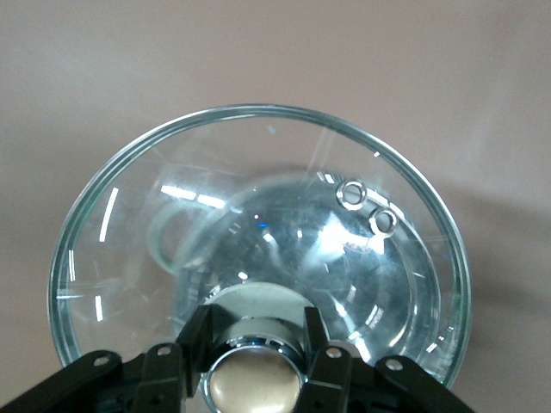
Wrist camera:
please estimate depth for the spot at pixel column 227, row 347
0.134 m
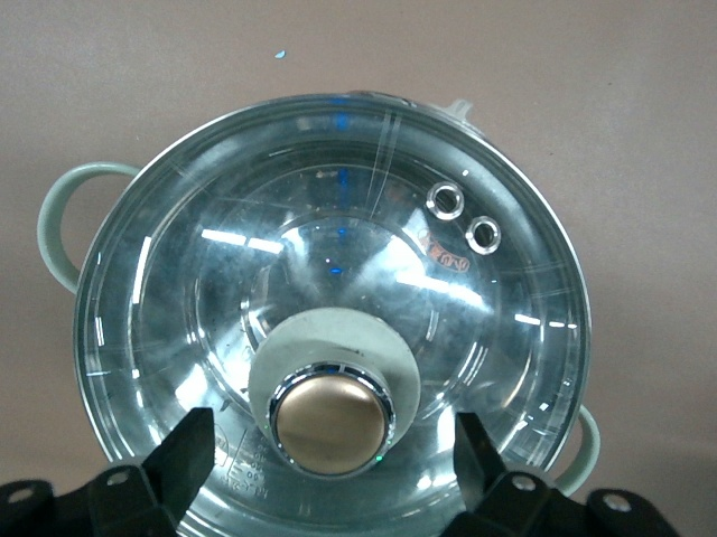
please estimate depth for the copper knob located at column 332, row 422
0.146 m
